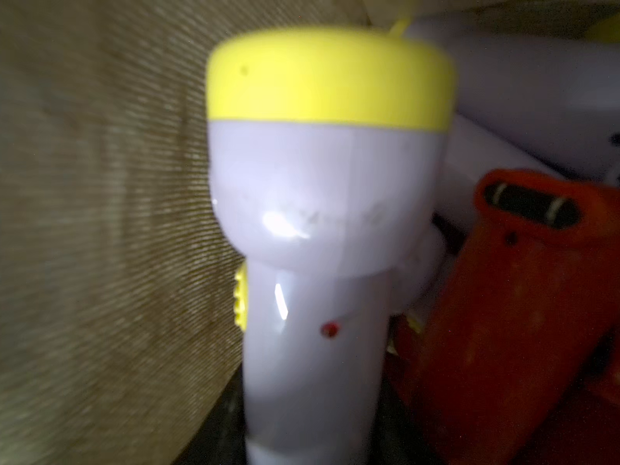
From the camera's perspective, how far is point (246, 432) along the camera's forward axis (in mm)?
72

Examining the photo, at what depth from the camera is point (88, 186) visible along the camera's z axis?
58 mm

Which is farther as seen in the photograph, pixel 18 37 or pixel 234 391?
pixel 234 391

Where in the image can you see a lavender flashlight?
[326,241]

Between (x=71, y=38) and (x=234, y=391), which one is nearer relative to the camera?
(x=71, y=38)

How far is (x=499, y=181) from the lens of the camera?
2.89 inches

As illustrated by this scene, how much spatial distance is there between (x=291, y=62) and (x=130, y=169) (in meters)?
0.046

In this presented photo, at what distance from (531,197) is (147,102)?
0.322 ft

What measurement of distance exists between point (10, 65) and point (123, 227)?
3.4cm

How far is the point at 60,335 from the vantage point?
0.209 feet

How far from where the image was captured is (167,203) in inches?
2.90

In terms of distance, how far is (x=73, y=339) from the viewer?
0.217ft

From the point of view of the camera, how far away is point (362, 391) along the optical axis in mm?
63

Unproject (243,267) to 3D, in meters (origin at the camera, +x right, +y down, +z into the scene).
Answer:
(-0.016, 0.008, 0.064)

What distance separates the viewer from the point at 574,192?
0.199ft

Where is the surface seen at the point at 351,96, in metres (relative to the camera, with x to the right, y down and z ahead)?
(0.007, -0.022, 0.045)
